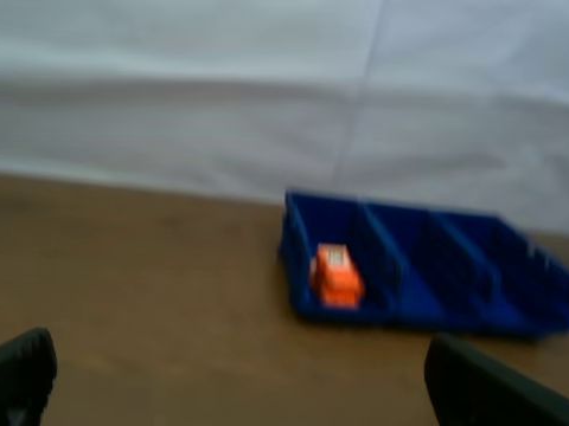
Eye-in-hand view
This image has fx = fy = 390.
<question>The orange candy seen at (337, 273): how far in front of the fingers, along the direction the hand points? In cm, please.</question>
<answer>Approximately 26.1 cm</answer>
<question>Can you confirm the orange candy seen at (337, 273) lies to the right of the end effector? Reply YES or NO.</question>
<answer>YES</answer>
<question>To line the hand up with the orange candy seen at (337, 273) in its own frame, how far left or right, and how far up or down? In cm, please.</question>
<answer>9.1 cm to the right / 15.7 cm down</answer>
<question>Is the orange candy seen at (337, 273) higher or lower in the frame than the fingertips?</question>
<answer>Higher</answer>
